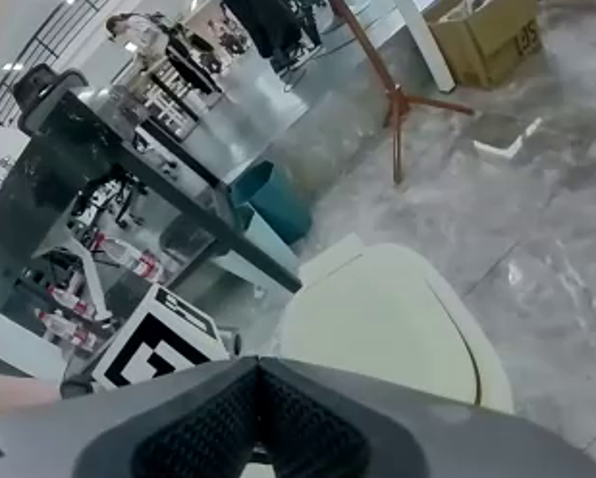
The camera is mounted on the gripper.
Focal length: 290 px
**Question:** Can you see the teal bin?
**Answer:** Yes

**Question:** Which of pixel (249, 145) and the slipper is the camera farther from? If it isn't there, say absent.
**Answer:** absent

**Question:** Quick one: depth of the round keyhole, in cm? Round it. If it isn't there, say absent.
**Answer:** absent

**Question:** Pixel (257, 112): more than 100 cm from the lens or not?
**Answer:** Yes

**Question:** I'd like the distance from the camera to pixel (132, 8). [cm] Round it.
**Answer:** 412 cm

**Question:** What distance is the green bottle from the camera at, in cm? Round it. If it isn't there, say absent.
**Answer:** absent

